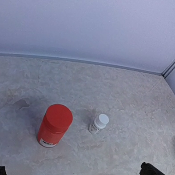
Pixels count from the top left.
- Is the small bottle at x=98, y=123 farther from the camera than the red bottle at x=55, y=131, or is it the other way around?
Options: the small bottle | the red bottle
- the small bottle
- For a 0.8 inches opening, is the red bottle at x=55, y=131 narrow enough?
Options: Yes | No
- No
